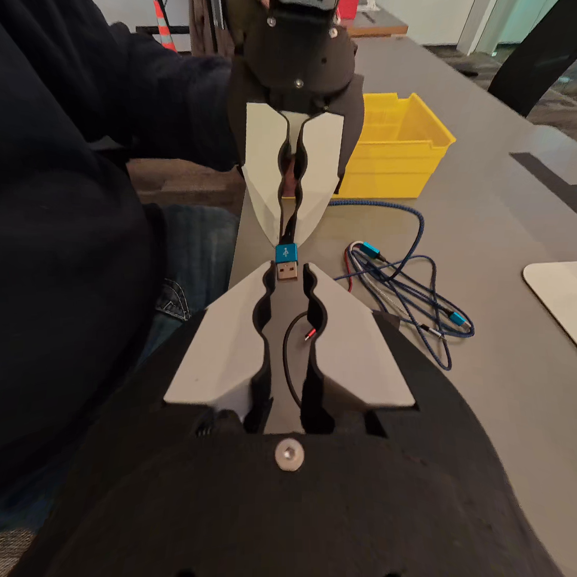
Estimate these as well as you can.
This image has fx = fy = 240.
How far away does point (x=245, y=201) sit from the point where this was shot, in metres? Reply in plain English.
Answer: The distance between the lens and point (x=245, y=201) is 0.448 metres.
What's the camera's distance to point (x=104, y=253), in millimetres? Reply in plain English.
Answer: Measured from the camera, point (x=104, y=253) is 236 millimetres away.
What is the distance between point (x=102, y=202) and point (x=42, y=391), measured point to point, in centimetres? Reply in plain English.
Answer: Point (x=42, y=391) lies at a distance from point (x=102, y=202) of about 17.9 centimetres.
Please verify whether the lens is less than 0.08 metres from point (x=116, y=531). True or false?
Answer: True
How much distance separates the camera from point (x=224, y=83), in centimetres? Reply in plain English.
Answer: The range from the camera to point (x=224, y=83) is 25.2 centimetres.
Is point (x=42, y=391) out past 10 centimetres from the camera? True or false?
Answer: True
